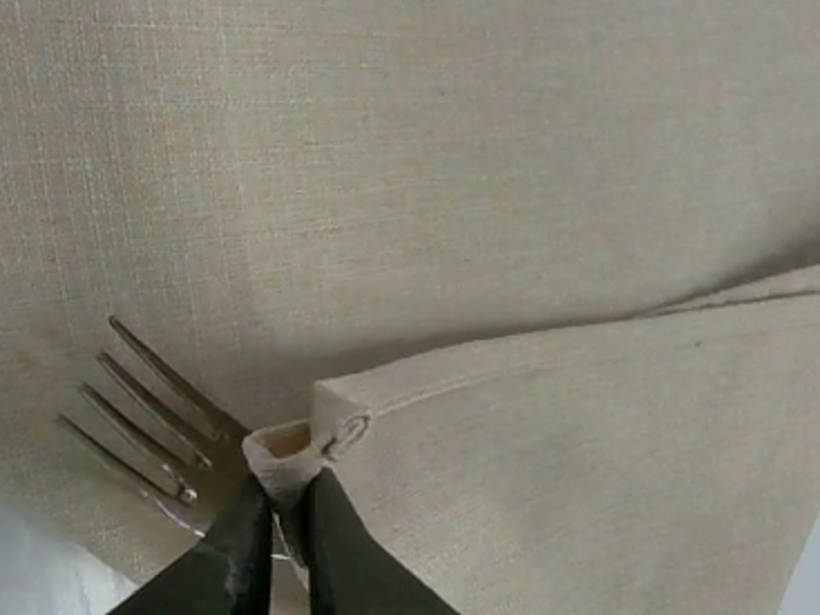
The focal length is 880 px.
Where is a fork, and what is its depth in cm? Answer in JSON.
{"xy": [193, 472], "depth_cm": 18.1}
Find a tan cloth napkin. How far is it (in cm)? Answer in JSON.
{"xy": [331, 110], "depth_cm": 19.7}
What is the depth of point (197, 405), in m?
0.181
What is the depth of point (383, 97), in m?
0.204
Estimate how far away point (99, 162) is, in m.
0.169
